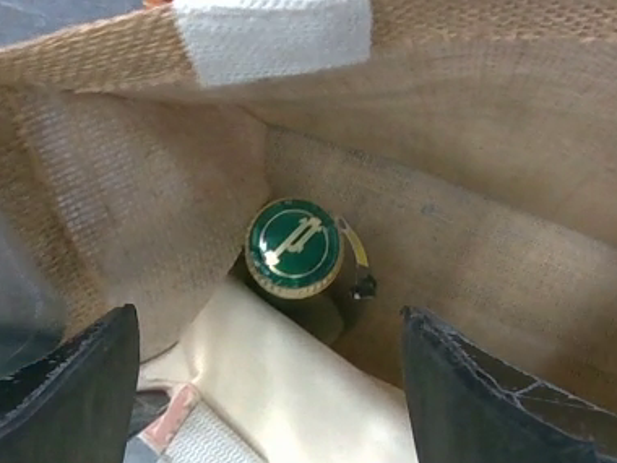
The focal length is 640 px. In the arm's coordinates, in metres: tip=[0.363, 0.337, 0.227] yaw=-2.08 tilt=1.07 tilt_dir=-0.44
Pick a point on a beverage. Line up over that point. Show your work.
Beverage: at (294, 246)
Where the gripper would land: (291, 339)
Gap right in the picture ≈ 0.004 m
Gap up in the picture ≈ 0.023 m
Picture right, in the arm's axes = (cos(yaw), sin(yaw)) = (cos(-2.08), sin(-2.08)) = (-0.487, -0.873)
Picture up, in the arm's axes = (-sin(yaw), cos(yaw)) = (0.873, -0.487)
Move = gap right × picture right + gap up × picture up = 0.004 × (-0.487, -0.873) + 0.023 × (0.873, -0.487) = (0.018, -0.015) m
New position = tip + move = (0.363, 0.337) + (0.018, -0.015) = (0.381, 0.322) m
Length of the move = √(0.018² + (-0.015)²) = 0.023 m
Lined up to begin with (within 0.02 m)? 0.023 ≥ 0.02, so no
